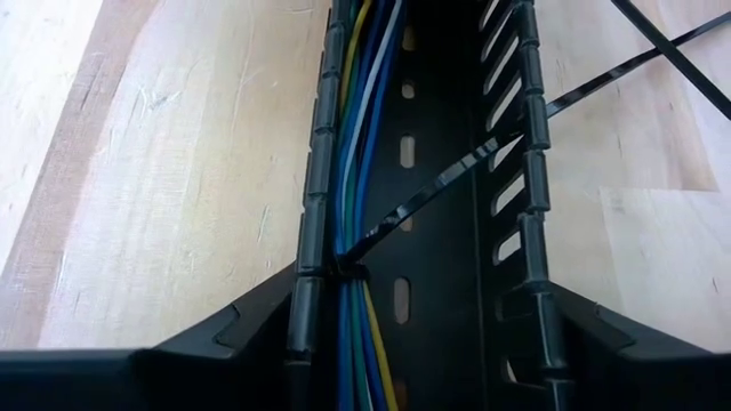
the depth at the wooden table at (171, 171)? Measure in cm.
The image puts the wooden table at (171, 171) at a depth of 11.8 centimetres.
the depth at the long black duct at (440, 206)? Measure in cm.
The image puts the long black duct at (440, 206) at a depth of 11.2 centimetres.
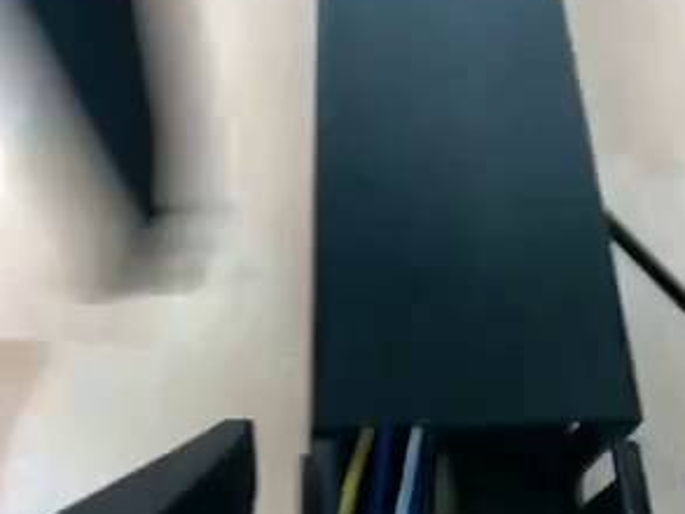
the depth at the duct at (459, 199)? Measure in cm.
The image puts the duct at (459, 199) at a depth of 12.7 centimetres.
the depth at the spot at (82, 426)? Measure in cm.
The image puts the spot at (82, 426) at a depth of 14.8 centimetres.
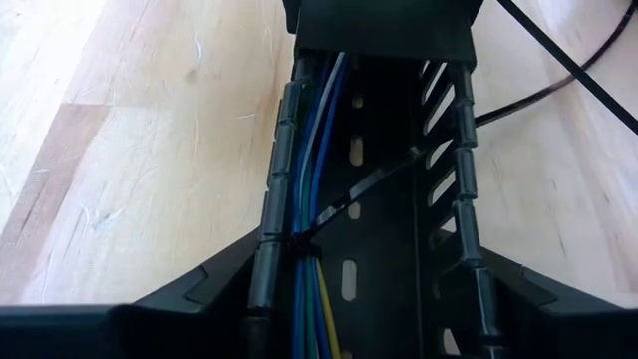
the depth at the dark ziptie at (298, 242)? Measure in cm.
The image puts the dark ziptie at (298, 242) at a depth of 9.2 centimetres.
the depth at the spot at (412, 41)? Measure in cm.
The image puts the spot at (412, 41) at a depth of 8.5 centimetres.
